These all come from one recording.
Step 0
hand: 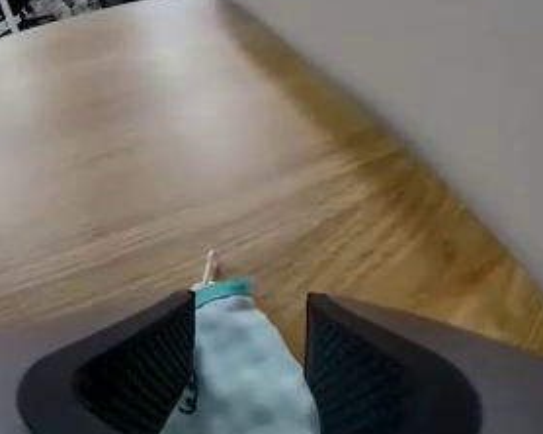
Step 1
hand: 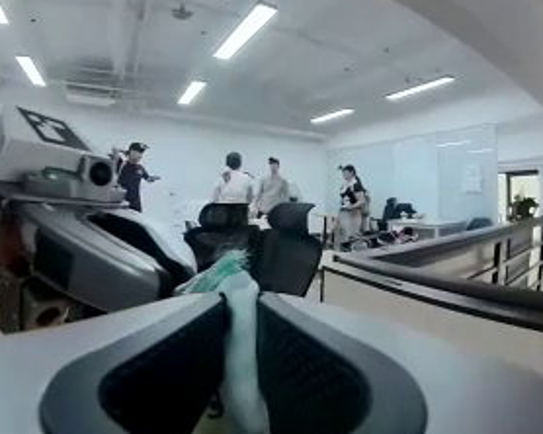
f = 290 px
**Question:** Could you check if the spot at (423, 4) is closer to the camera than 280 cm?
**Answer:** yes

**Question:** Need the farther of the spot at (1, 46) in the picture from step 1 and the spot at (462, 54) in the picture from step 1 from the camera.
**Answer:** the spot at (462, 54) in the picture from step 1

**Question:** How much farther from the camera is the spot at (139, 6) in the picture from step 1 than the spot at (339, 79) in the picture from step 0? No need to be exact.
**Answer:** 253 cm

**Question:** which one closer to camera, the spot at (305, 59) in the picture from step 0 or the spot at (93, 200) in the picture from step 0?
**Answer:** the spot at (93, 200) in the picture from step 0

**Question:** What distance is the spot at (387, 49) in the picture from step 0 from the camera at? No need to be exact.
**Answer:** 20 cm

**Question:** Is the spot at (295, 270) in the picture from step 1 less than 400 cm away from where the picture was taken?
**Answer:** yes

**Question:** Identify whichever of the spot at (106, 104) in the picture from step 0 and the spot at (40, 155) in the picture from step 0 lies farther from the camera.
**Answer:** the spot at (106, 104) in the picture from step 0

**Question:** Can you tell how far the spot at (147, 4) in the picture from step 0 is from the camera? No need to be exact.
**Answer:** 40 cm

